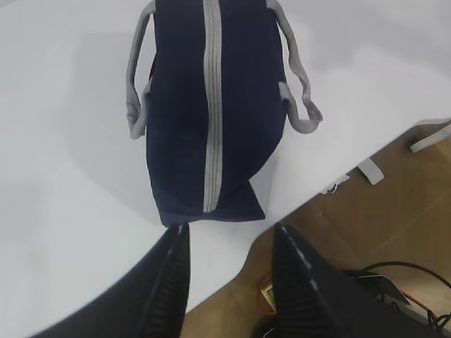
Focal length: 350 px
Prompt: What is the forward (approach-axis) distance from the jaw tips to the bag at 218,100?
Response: 18.9 centimeters.

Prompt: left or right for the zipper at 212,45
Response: Left.

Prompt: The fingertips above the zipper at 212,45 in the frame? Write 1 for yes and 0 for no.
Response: 0.

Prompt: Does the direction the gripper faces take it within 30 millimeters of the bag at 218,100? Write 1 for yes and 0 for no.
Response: 1

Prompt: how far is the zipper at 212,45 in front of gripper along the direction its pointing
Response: 20.5 centimeters.

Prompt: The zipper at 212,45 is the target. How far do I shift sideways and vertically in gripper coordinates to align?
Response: Left 1.5 centimeters / up 5.6 centimeters.

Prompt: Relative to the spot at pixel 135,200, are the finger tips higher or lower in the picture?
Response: Lower.

